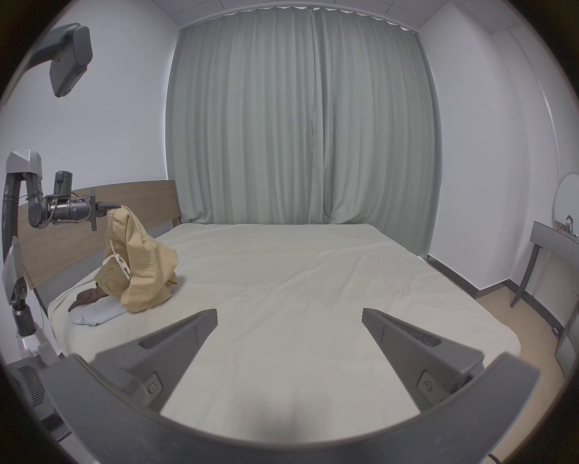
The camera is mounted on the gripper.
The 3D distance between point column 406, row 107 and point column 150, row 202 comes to two thousand five hundred twenty-one millimetres.
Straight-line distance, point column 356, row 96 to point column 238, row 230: one thousand five hundred ninety millimetres.
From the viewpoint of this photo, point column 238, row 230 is one thousand two hundred sixty-nine millimetres away.
